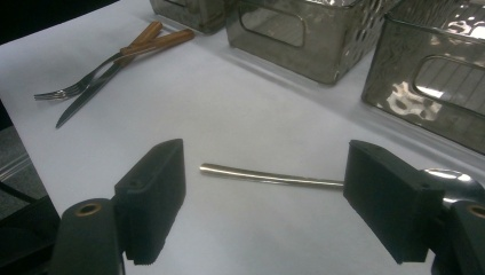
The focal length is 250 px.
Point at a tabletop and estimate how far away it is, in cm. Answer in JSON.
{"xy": [229, 97], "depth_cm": 25.2}
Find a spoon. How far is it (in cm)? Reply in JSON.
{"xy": [269, 175], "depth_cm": 18.7}
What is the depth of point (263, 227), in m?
0.163
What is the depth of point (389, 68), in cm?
18.6
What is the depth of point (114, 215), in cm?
6.2
